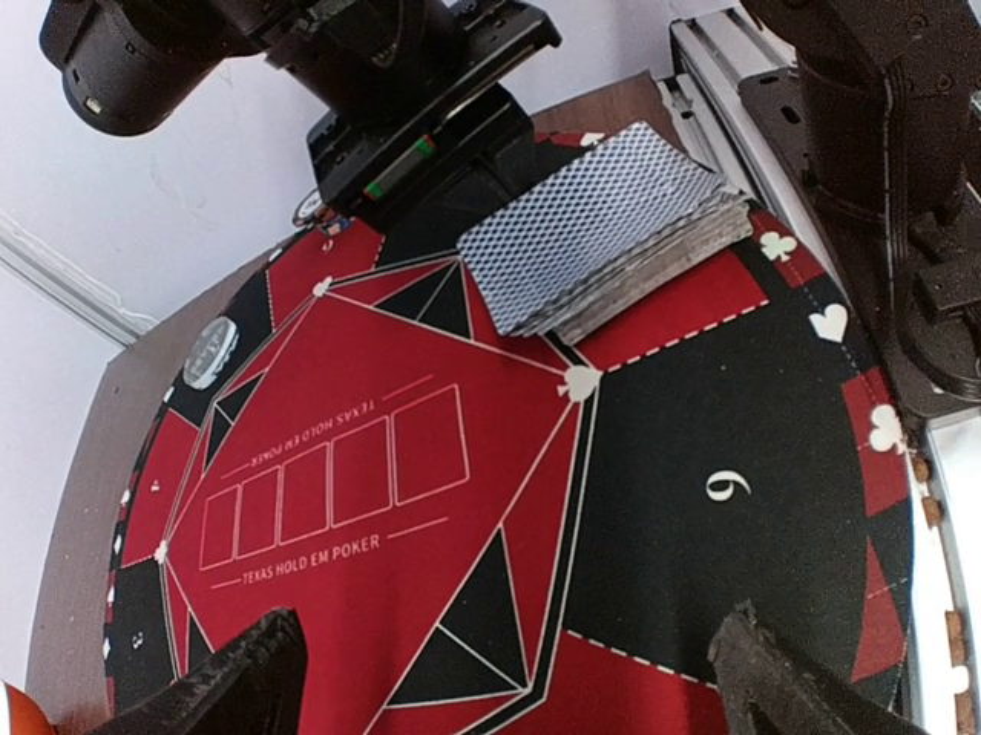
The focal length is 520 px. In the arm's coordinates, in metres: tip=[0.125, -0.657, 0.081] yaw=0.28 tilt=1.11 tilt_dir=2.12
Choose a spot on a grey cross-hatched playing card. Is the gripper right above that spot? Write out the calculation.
Grey cross-hatched playing card: pixel (598, 215)
Going straight down, the gripper lands at: (606, 658)
Gap right in the picture ≈ 0.023 m
Gap up in the picture ≈ 0.152 m
Picture right, in the arm's axes = (cos(yaw), sin(yaw)) = (cos(0.28), sin(0.28)) = (0.961, 0.276)
Picture up, in the arm's axes = (-sin(yaw), cos(yaw)) = (-0.276, 0.961)
Move = gap right * picture right + gap up * picture up = 0.023 * (0.961, 0.276) + 0.152 * (-0.276, 0.961) = (-0.020, 0.152) m
Goal = tip + move = (0.125, -0.657) + (-0.020, 0.152) = (0.105, -0.505) m
Distance to move = sqrt((-0.020)^2 + 0.152^2) = 0.153 m
Lined up (within 0.02 m)? 0.153 >= 0.02, so no
